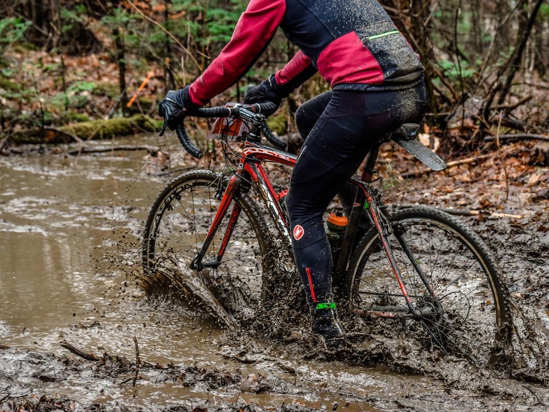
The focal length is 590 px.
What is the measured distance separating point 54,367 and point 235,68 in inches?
77.4

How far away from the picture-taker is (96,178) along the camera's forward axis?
8182mm

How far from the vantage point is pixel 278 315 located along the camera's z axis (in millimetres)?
3797

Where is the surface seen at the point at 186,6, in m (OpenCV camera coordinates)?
(-1.60, -3.64, 10.71)

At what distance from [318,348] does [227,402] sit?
29.7 inches

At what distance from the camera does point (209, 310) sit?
4.09m

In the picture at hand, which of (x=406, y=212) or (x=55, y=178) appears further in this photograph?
(x=55, y=178)

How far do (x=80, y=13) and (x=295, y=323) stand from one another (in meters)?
13.0

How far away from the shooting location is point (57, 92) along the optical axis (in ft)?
43.8

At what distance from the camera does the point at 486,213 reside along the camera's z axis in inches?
242

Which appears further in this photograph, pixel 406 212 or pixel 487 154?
pixel 487 154

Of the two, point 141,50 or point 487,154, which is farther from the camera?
point 141,50

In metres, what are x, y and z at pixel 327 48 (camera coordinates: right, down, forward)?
(0.27, -0.82, 3.07)

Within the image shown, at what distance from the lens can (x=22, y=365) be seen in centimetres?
332

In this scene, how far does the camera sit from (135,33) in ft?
35.7

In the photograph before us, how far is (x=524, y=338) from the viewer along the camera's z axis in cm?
356

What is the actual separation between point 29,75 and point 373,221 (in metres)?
10.3

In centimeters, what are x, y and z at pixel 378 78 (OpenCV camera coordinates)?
(53, -65, 300)

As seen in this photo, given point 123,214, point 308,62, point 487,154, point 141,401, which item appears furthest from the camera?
point 487,154

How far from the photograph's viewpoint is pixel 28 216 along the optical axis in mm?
6383

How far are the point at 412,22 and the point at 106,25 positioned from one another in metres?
5.96

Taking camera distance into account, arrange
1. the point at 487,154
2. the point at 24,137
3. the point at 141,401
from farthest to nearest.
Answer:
1. the point at 24,137
2. the point at 487,154
3. the point at 141,401

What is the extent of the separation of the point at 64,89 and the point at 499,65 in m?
8.73
